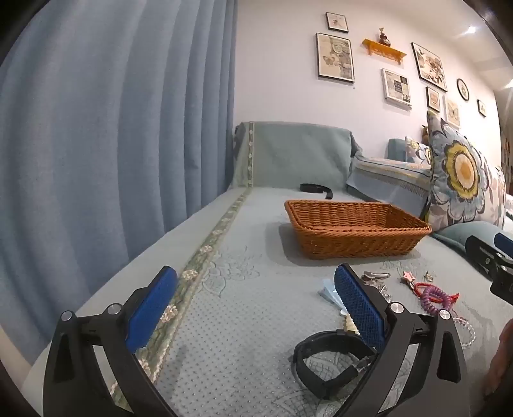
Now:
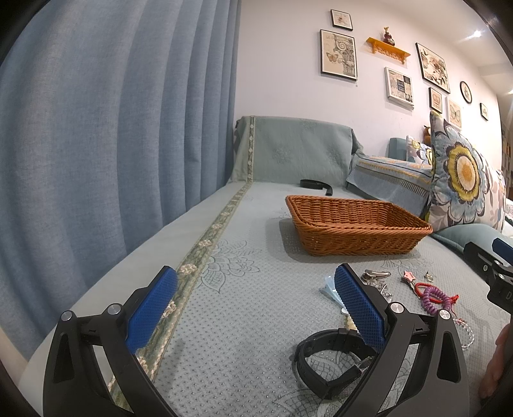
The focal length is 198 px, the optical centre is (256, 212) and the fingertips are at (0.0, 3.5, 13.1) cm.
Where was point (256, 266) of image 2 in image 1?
[256, 271]
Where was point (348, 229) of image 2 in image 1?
[346, 232]
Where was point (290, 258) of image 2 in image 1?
[289, 261]
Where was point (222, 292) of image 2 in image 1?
[222, 296]
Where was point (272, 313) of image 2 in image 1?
[272, 316]
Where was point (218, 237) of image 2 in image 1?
[219, 243]
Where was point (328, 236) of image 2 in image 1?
[326, 240]
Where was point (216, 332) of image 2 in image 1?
[216, 335]
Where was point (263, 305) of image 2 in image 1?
[262, 308]
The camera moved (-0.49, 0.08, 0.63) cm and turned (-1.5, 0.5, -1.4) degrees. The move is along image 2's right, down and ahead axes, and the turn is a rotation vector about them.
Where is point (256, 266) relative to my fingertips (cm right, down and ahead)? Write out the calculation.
In image 1: (256, 271)
Lens distortion: small
Without the rotation = (256, 271) rotated by (1.5, -0.5, 1.4) degrees = (253, 265)
Disparity in x = 253 - 256 = -3 px, too small to triangulate
Estimated depth: about 28.2 cm
Right of the camera: about 0.1 cm
Down from the camera: about 8.0 cm
From the fingertips = (right, down, depth) - fingertips = (0.1, 8.0, 28.2) - (0.0, 3.5, 13.1) = (0.1, 4.5, 15.1) cm
Between the fingers? no
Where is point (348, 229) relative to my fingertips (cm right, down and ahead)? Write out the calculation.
In image 1: (346, 232)
Lens distortion: small
Without the rotation = (346, 232) rotated by (1.5, -0.5, 1.4) degrees = (343, 229)
Disparity in x = 343 - 348 = -5 px, too small to triangulate
Estimated depth: about 26.3 cm
Right of the camera: about 13.3 cm
Down from the camera: about 2.5 cm
From the fingertips = (right, down, depth) - fingertips = (13.3, 2.5, 26.3) - (0.0, 3.5, 13.1) = (13.3, -1.0, 13.2) cm
Between the fingers? no
